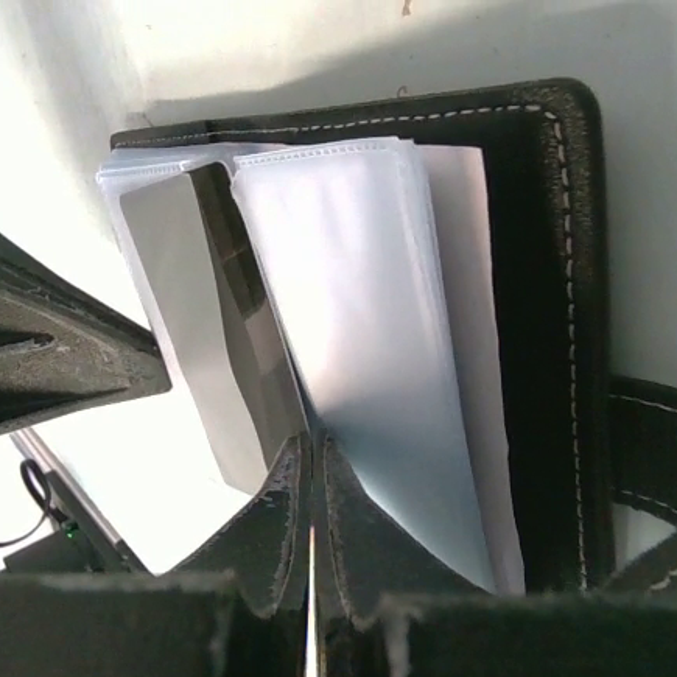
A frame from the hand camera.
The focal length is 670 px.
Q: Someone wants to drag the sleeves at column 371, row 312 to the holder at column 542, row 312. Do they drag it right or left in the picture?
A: right
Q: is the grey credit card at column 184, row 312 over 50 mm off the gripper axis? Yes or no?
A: No
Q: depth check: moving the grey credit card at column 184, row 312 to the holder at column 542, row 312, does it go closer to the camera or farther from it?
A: closer
